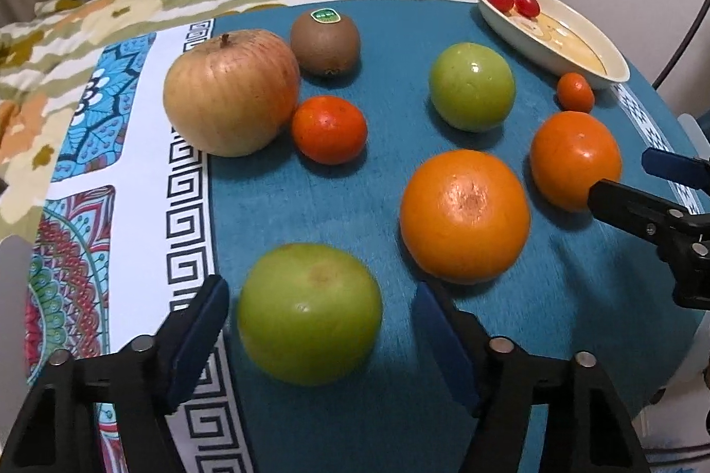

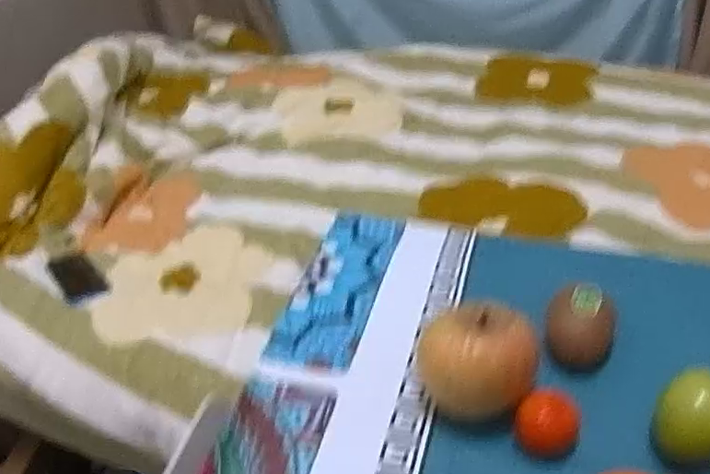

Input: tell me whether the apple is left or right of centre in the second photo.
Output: right
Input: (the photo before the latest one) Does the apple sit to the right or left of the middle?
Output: left
